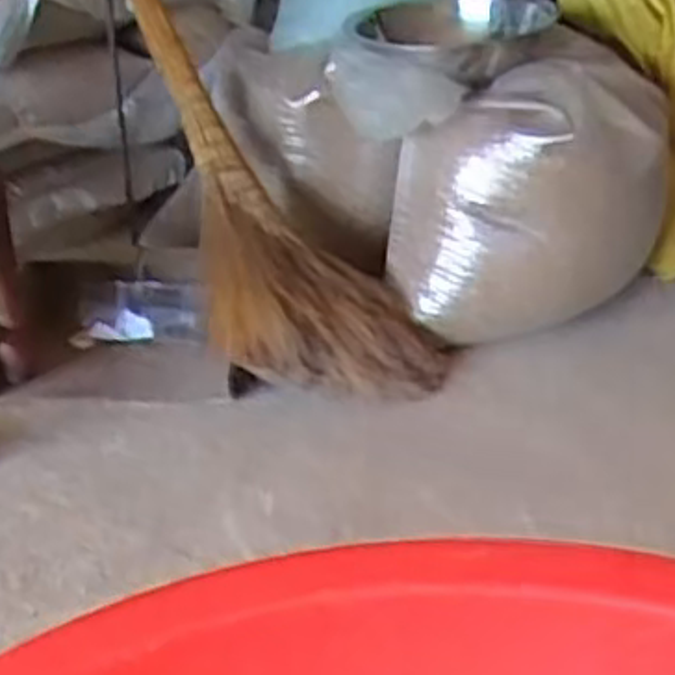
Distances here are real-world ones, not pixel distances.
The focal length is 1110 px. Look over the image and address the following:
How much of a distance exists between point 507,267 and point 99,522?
23.54 inches

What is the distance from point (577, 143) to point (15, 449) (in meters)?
0.759

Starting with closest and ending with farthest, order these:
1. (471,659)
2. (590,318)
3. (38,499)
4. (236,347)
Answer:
(471,659), (38,499), (236,347), (590,318)

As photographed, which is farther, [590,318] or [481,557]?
[590,318]

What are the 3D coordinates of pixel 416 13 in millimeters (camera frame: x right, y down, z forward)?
(114, -467, 1598)

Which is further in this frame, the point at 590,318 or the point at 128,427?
the point at 590,318

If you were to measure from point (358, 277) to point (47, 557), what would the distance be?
532 millimetres

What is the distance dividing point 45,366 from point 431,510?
1.730ft

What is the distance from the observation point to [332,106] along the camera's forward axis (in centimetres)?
145.1

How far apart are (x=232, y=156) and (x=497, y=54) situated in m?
0.375

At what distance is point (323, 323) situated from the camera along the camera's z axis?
1.406 metres

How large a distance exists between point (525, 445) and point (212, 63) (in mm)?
732

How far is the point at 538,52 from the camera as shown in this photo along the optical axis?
1.466 meters

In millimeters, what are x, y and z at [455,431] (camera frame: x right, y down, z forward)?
(146, 116, 1385)

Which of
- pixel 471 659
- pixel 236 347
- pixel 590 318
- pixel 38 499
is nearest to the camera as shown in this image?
pixel 471 659

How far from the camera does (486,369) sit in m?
1.464

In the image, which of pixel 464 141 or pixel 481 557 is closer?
pixel 481 557

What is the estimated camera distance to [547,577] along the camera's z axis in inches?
16.98

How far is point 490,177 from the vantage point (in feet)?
4.619

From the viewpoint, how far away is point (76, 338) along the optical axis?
1.543 metres

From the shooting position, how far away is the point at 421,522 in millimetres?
1297

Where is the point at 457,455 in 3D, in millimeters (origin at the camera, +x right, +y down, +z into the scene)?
(148, 145, 1378)

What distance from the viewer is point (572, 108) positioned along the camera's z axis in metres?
1.393
